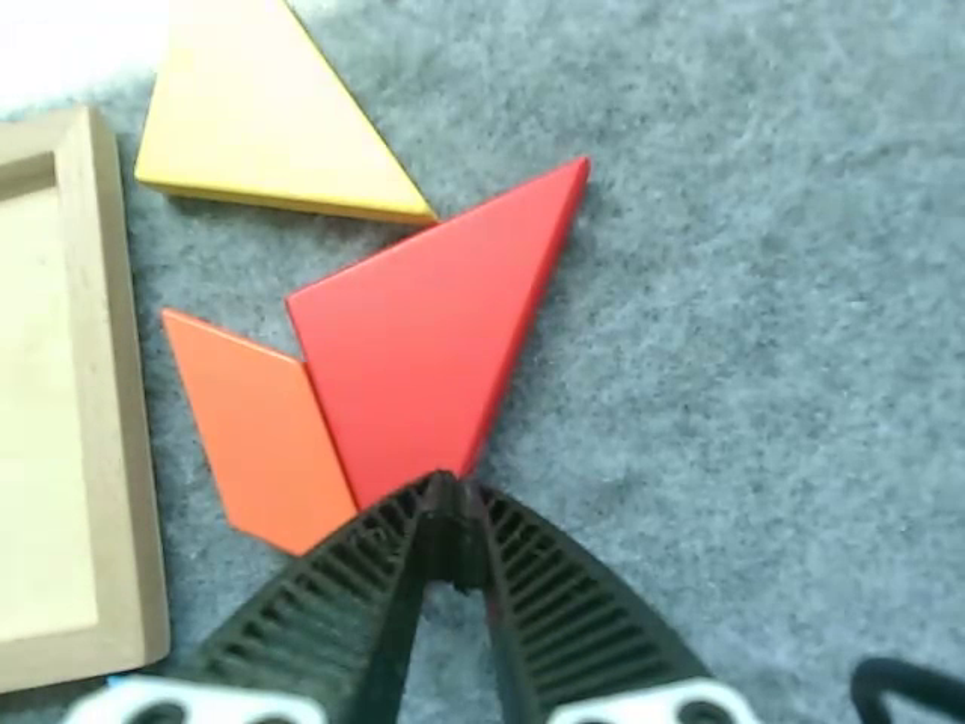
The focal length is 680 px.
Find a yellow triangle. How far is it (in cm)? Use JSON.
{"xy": [257, 121], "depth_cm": 14.0}
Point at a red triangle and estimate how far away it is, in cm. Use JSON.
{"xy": [410, 335], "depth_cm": 13.0}
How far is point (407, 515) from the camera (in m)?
0.113
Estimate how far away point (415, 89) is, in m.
0.146
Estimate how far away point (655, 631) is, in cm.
8.7
